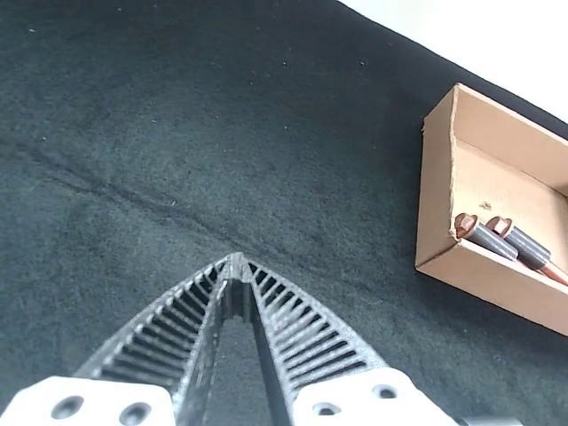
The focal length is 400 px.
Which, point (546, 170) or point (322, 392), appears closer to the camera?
point (322, 392)

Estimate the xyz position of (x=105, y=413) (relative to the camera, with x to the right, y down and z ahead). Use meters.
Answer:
(-0.030, 0.036, 0.070)

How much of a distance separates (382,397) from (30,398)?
6.5 cm

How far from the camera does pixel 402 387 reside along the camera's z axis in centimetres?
7.9

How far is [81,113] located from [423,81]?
0.293m

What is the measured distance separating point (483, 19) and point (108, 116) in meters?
0.335

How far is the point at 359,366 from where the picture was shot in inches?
3.43

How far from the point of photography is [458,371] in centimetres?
22.3

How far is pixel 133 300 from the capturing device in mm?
177

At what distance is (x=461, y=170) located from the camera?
0.311 meters

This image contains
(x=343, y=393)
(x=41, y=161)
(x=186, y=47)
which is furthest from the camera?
(x=186, y=47)

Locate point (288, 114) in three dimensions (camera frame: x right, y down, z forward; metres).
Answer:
(0.008, -0.065, 0.284)

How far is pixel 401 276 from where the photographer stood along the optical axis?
0.804ft

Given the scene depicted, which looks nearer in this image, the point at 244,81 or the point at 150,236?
the point at 150,236

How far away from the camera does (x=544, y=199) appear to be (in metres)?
0.326

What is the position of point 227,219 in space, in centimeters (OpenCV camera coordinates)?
(-2.7, 0.8, 21.7)

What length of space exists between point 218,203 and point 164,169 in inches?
1.36

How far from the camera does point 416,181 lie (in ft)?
0.994

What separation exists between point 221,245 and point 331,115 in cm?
14.6

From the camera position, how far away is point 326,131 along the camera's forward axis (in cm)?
28.9

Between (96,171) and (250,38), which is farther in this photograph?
(250,38)

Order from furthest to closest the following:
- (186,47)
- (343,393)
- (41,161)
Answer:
(186,47)
(41,161)
(343,393)
